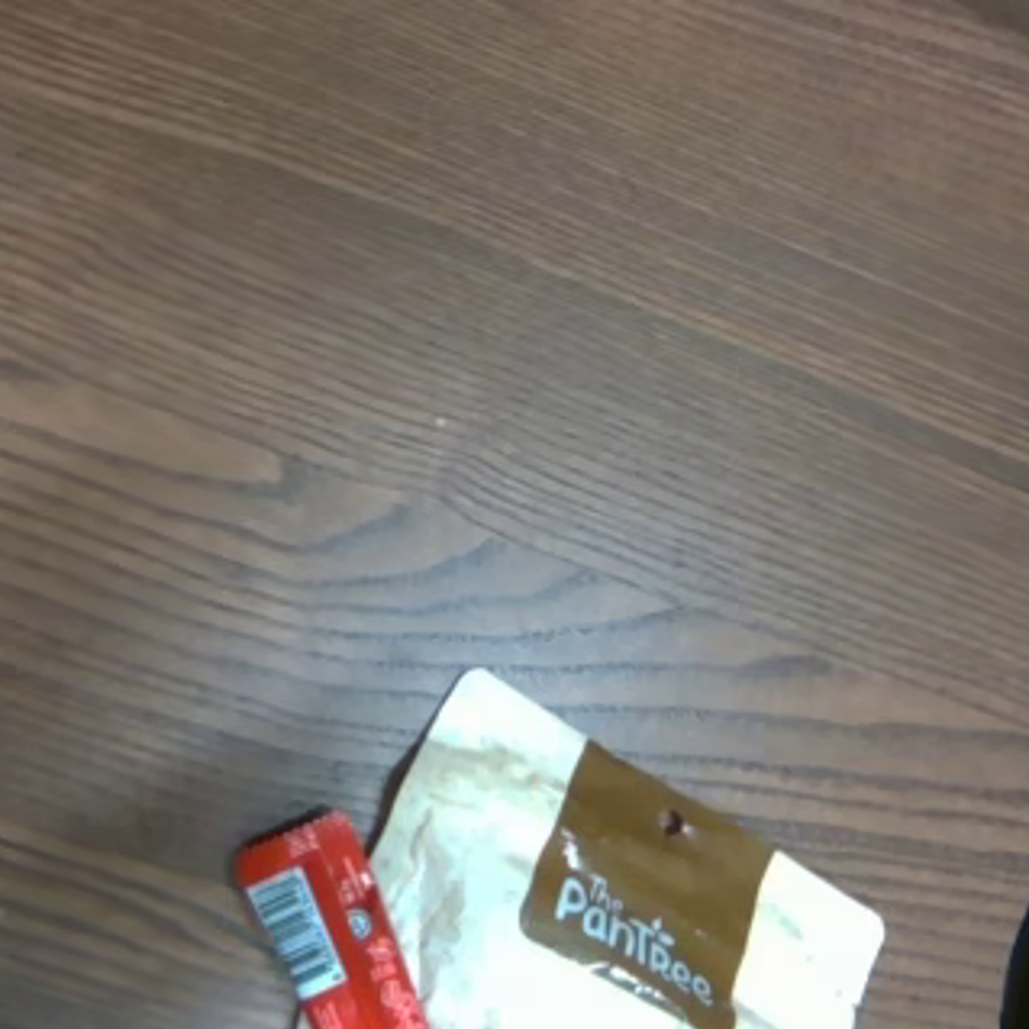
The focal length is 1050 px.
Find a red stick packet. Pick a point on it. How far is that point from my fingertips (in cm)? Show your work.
Where the fingertips would meet: pixel (424, 955), depth ≈ 9.5 cm
Red stick packet: pixel (304, 869), depth ≈ 28.2 cm
Forward = object depth − fingertip depth = 28.2 − 9.5 = 18.7 cm
Right of the fingertips ≈ -3.4 cm
Down from the fingertips ≈ 4.3 cm
Straight-line distance = √(forward² + right² + down²) = √(18.7² + (-3.4)² + 4.3²) = 19.5 cm
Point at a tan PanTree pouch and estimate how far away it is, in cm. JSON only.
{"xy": [640, 962], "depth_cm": 28.7}
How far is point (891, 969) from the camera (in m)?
0.330
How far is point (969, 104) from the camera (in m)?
0.379
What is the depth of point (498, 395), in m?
0.327
